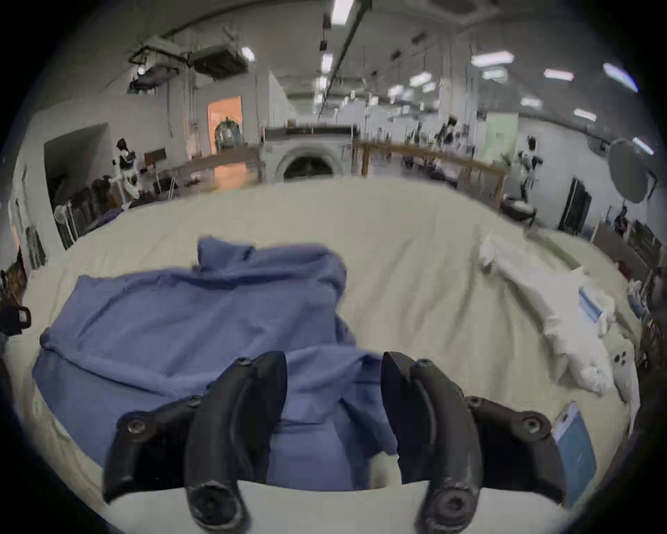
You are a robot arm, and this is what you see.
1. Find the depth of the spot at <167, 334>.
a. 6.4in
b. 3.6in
a
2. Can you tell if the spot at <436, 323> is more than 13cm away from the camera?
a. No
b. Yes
b
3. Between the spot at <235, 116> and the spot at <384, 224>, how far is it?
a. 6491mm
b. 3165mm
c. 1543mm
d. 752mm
a
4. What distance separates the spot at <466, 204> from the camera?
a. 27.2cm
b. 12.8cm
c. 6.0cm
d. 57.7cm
d
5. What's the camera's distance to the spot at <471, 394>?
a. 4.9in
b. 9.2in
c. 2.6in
a
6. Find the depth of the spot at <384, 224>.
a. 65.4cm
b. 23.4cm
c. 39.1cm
c
